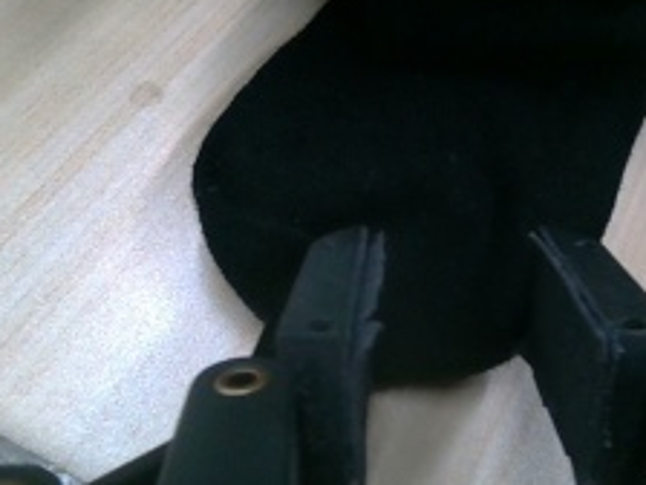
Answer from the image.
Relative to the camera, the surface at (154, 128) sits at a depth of 12.8 centimeters.
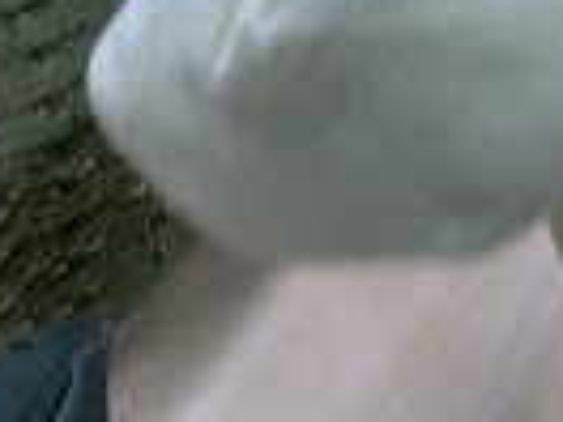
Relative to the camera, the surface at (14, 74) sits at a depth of 16.3 centimeters.
